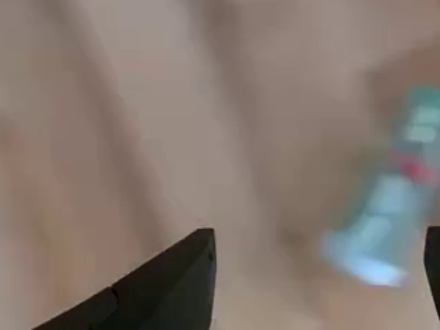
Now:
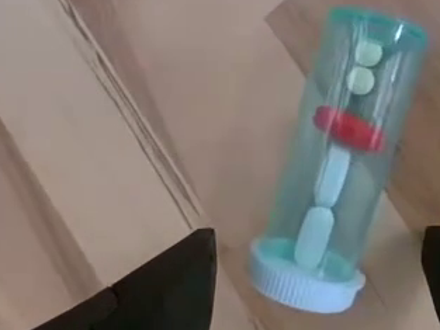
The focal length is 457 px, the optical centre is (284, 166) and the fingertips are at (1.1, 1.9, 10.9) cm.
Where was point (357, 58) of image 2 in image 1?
[422, 119]
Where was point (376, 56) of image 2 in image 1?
[437, 120]
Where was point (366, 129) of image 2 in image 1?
[426, 169]
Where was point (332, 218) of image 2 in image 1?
[389, 225]
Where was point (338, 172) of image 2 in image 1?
[399, 190]
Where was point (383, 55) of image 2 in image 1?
out of view
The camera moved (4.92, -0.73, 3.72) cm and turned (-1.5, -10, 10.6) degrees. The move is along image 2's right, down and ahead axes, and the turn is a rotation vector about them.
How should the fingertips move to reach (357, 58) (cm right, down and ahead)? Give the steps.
Match in image 1: (422, 119)
Lens distortion: small
Without the rotation = (422, 119) rotated by (1.5, 10, -10.6) degrees = (502, 69)
Disparity in x = 502 - 357 = 145 px
Pixels from centre = 502 - 284 = 218 px
Depth = (focal length * move right - pixels from centre * move ahead) / disparity = (457 * 4.92 - 218 * 3.72) / 145 = (2248.44 - 810.96) / 145 = 1437.48 / 145 = 9.9 cm
Right of the camera = (x - centre x) * depth / focal length = (357 - 284) * 9.9 / 457 = 1.6 cm
Down from the camera = (y - centre y) * depth / focal length = (58 - 166) * 9.9 / 457 = -2.3 cm
From the fingertips = (right, down, depth) - fingertips = (1.6, -2.3, 9.9) - (1.1, 1.9, 10.9) = (0.5, -4.2, -1.0) cm
Is that point where the fingertips would close? no
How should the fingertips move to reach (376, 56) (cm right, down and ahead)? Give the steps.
Match in image 1: (437, 120)
Lens distortion: small
Without the rotation = (437, 120) rotated by (1.5, 10, -10.6) degrees = (519, 67)
Disparity in x = 519 - 376 = 143 px
Pixels from centre = 519 - 284 = 235 px
Depth = (focal length * move right - pixels from centre * move ahead) / disparity = (457 * 4.92 - 235 * 3.72) / 143 = (2248.44 - 874.2) / 143 = 1374.24 / 143 = 9.6 cm
Right of the camera = (x - centre x) * depth / focal length = (376 - 284) * 9.6 / 457 = 1.9 cm
Down from the camera = (y - centre y) * depth / focal length = (56 - 166) * 9.6 / 457 = -2.3 cm
From the fingertips = (right, down, depth) - fingertips = (1.9, -2.3, 9.6) - (1.1, 1.9, 10.9) = (0.8, -4.2, -1.3) cm
Is that point where the fingertips would close? no
